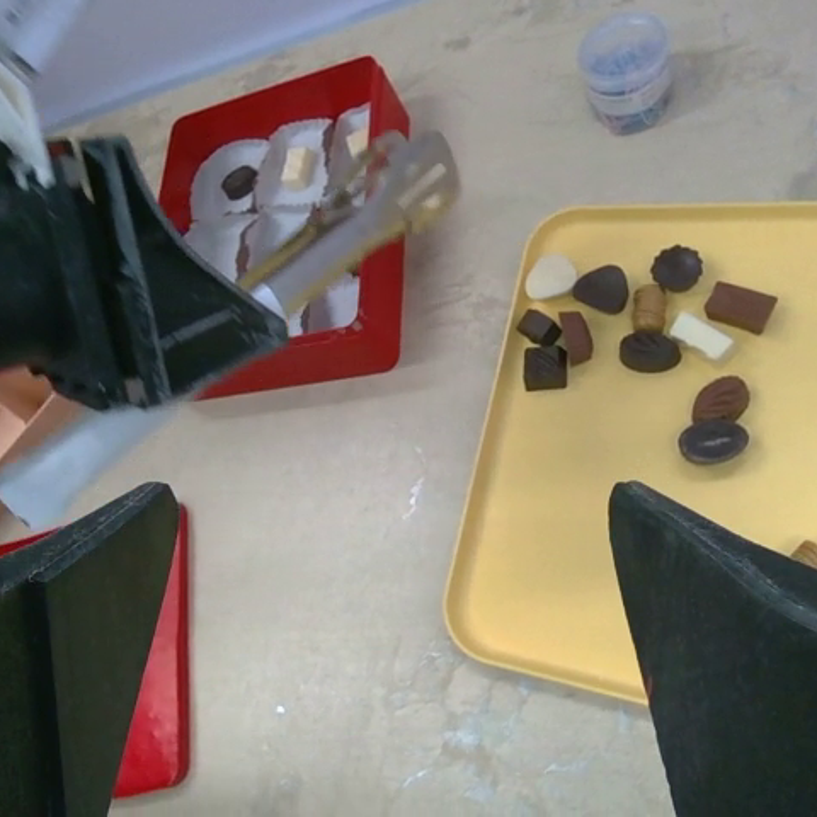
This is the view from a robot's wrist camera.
Prompt: Going by the photo, to move the brown rectangular chocolate at x=737, y=307 to where the yellow tray at x=572, y=441 is, would you go right or left?
Response: Left

Prompt: Direction to move the chocolate group at x=712, y=441 so it's aligned with the gripper (right/left, image frame)?
Response: Left

Prompt: For the yellow tray at x=572, y=441 to end up at the red box at x=341, y=353, does it shift right or left?
Response: Left

Prompt: Answer up or down. In the frame, which way is the brown rectangular chocolate at x=737, y=307 from the yellow tray at x=572, y=441?
Response: Up

